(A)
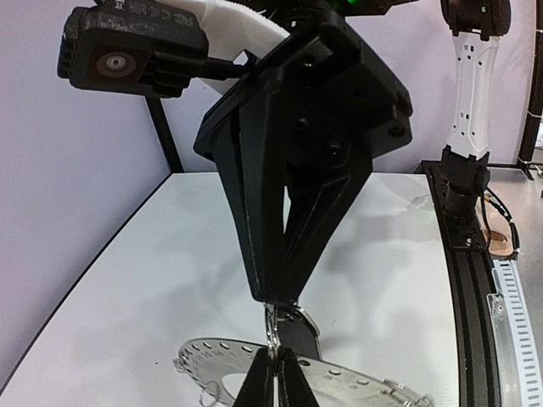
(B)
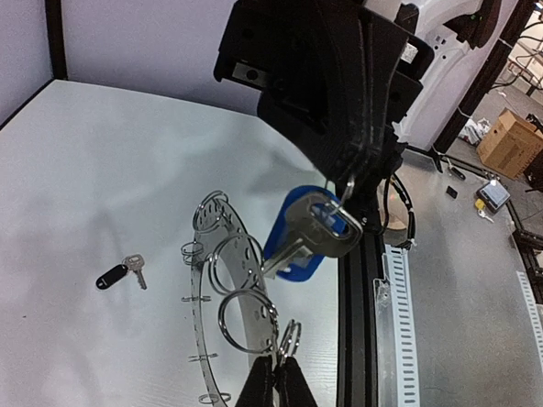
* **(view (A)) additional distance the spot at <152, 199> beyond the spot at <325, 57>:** 25.3 inches
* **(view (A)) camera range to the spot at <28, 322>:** 16.6 inches
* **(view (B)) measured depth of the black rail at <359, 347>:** 15.1 inches
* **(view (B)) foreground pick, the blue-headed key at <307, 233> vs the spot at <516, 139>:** the blue-headed key at <307, 233>
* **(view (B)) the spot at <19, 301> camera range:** 11.9 inches
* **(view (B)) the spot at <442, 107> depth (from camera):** 25.8 inches
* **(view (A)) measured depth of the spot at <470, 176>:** 15.0 inches
